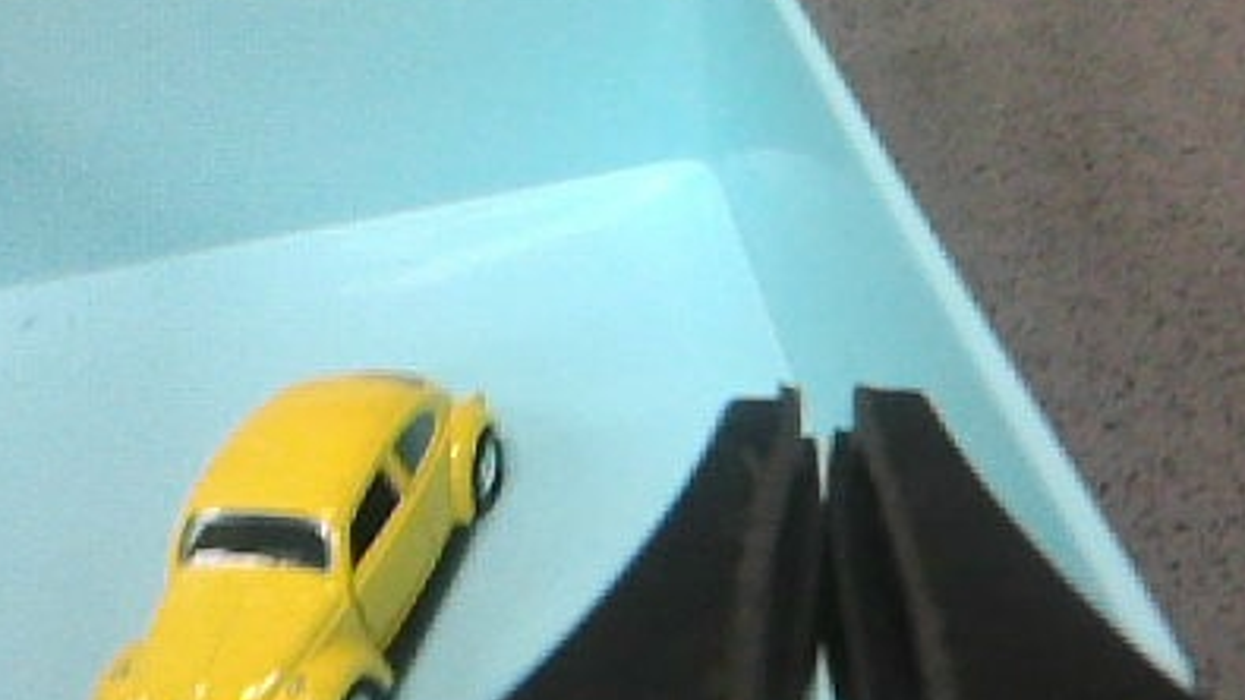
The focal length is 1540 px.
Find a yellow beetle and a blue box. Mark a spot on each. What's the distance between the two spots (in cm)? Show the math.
Yellow beetle: at (326, 512), depth: about 29.1 cm
Blue box: at (499, 127), depth: about 43.9 cm
Offset across the image: about 7.3 cm
Depth offset = 43.9 - 29.1 = 14.8 cm
Straight-line distance = sqrt(offset across the image^2 + depth offset^2) = sqrt(7.3^2 + 14.8^2) = 16.5 cm
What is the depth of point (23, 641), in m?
0.316
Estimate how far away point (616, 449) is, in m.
0.353
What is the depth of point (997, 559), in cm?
9.2
